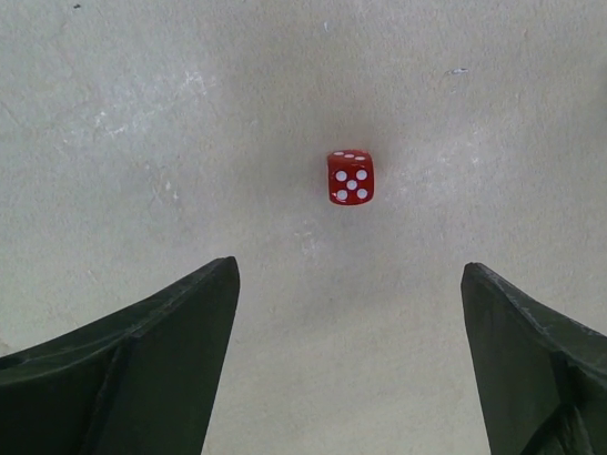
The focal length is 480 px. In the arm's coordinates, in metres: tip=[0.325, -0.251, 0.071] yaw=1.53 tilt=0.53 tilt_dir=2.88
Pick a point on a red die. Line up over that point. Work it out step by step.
Red die: pixel (348, 161)
Where the gripper would land: (338, 204)
Offset right in the picture ~ 0.003 m
Offset up in the picture ~ 0.023 m
Picture right, in the arm's axes = (cos(yaw), sin(yaw)) = (cos(1.53), sin(1.53)) = (0.041, 0.999)
Picture up, in the arm's axes = (-sin(yaw), cos(yaw)) = (-0.999, 0.041)
Move = offset right * picture right + offset up * picture up = 0.003 * (0.041, 0.999) + 0.023 * (-0.999, 0.041) = (-0.023, 0.004) m
New position = tip + move = (0.325, -0.251) + (-0.023, 0.004) = (0.302, -0.247) m
Distance to move = sqrt((-0.023)**2 + 0.004**2) = 0.023 m
Lined up to begin with (within 0.02 m)? 0.023 >= 0.02, so no
